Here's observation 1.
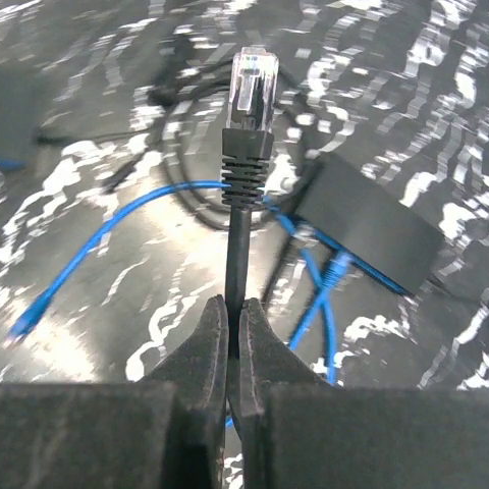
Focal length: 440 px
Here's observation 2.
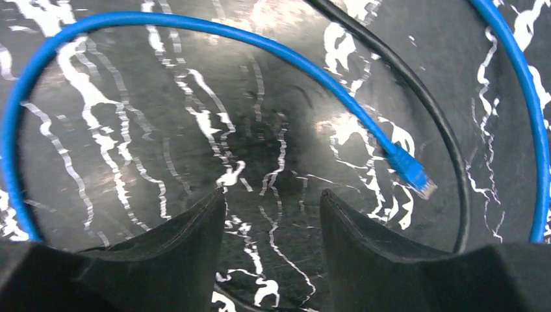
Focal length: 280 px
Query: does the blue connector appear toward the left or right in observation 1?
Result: left
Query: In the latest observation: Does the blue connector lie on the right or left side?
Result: right
